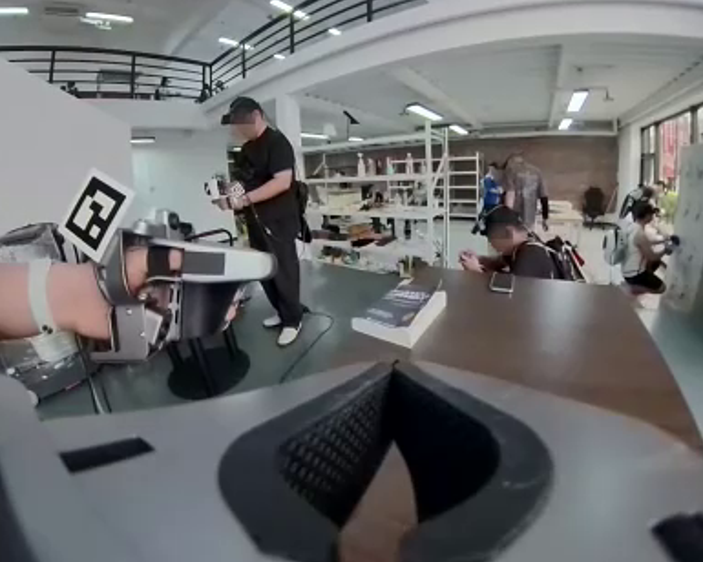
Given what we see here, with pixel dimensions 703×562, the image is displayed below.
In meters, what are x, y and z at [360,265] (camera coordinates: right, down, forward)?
(0.131, -0.226, 4.063)

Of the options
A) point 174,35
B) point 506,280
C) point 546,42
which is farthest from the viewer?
point 174,35

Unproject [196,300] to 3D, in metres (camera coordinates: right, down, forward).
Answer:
(-0.139, 0.020, 0.239)

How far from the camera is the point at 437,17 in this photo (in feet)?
5.516

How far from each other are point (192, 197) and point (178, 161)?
0.862 metres

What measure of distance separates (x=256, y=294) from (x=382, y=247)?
5.213ft

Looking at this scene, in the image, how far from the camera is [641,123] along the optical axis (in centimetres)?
307.7

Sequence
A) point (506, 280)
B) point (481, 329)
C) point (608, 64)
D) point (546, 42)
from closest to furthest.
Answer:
point (481, 329)
point (506, 280)
point (546, 42)
point (608, 64)

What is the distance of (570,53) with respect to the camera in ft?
5.332

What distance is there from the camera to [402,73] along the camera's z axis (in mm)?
2766

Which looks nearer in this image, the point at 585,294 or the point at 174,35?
the point at 585,294

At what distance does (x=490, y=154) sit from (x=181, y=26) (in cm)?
818.3

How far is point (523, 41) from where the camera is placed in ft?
4.861

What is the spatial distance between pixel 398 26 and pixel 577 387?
3.015m

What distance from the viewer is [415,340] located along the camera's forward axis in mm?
699

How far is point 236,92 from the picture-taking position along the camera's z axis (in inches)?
141.32

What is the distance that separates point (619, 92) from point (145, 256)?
5.680 meters

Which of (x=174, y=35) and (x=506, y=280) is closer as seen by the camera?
(x=506, y=280)

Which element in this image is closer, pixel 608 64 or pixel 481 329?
pixel 481 329

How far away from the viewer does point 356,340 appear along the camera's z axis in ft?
2.426

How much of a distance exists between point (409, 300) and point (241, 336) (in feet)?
6.194

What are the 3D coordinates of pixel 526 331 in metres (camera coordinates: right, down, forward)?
(0.472, 0.153, 0.667)

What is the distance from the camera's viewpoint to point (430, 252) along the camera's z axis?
3100mm
